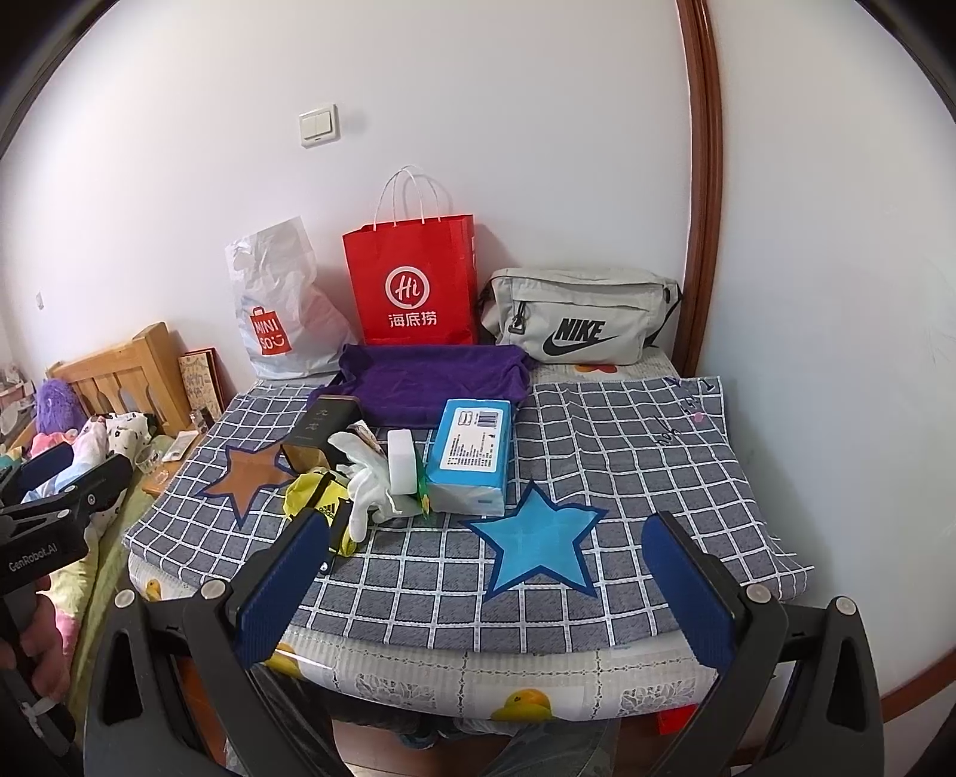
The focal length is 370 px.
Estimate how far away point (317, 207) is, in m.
0.66
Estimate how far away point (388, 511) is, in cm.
39.7
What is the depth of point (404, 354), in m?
0.72
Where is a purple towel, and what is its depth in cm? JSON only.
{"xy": [403, 387], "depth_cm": 65.5}
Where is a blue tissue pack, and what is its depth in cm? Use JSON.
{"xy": [466, 470], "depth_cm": 40.9}
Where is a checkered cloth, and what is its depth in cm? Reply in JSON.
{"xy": [632, 449], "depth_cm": 49.6}
